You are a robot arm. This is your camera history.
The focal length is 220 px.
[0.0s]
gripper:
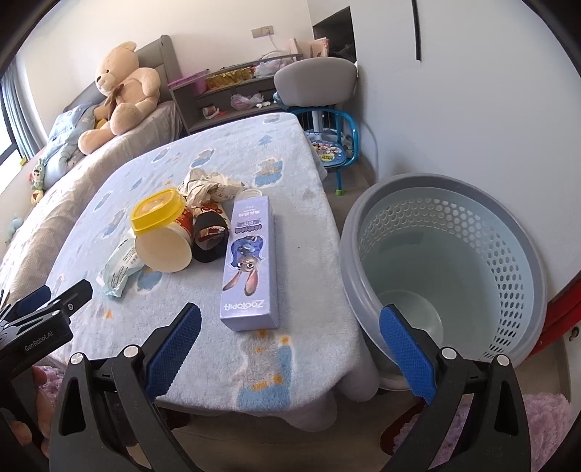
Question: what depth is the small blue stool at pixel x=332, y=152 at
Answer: 0.890 m.

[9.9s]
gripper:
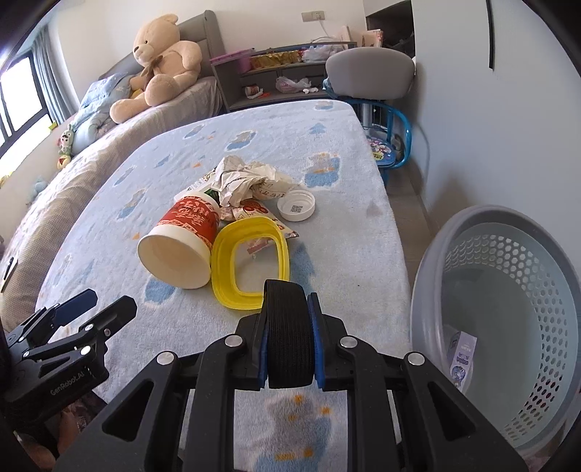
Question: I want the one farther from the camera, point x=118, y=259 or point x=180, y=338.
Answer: Point x=118, y=259.

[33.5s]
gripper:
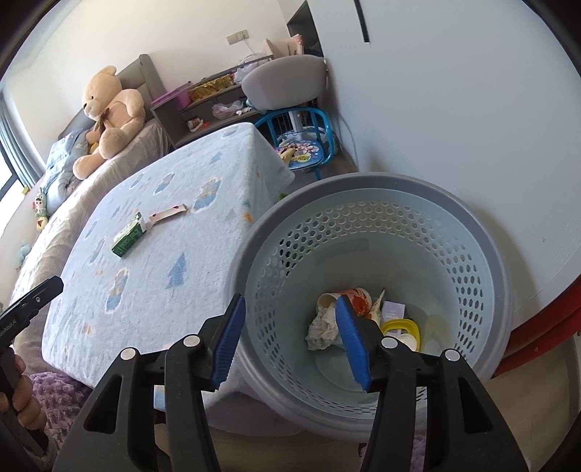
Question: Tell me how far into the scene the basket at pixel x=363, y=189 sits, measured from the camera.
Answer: 0.252 m.

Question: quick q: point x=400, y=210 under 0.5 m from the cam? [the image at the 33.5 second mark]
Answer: Yes.

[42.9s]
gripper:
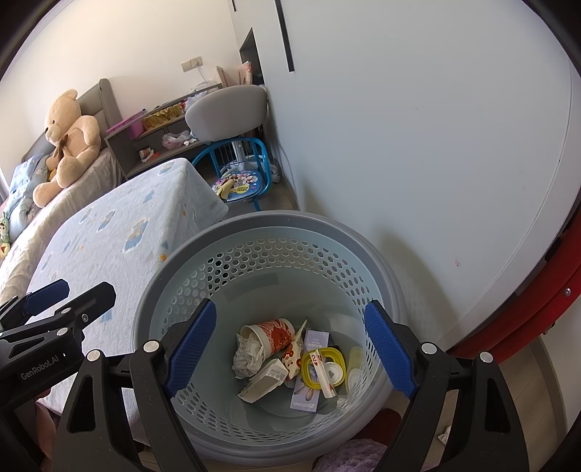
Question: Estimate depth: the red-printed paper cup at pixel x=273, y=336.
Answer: 0.347 m.

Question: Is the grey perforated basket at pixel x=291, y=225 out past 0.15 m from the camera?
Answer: Yes.

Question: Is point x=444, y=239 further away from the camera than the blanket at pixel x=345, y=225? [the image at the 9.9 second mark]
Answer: No.

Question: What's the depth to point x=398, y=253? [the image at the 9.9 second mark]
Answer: 0.186 m.

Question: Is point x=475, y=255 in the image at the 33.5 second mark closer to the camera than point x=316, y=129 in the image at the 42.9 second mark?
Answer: Yes.

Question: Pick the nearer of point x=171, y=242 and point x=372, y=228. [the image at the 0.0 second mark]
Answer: Point x=171, y=242.

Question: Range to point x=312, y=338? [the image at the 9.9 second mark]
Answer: 0.090 m.

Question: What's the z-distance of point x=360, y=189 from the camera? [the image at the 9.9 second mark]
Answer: 0.249 m.

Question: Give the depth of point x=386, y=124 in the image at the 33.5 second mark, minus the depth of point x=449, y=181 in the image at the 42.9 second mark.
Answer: 0.301 m.

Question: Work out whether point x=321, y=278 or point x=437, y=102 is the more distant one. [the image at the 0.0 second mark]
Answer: Point x=437, y=102.

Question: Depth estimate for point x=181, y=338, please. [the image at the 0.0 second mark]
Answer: 0.084 m.

